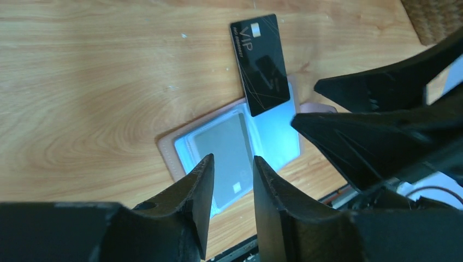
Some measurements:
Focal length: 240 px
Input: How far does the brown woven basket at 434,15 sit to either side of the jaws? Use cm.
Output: 28.5 centimetres right
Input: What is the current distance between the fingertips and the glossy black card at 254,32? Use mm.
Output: 126 millimetres
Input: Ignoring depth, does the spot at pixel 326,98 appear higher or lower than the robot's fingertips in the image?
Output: higher
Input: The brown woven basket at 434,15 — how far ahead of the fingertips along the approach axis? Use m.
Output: 0.262 metres
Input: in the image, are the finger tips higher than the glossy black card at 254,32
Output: no
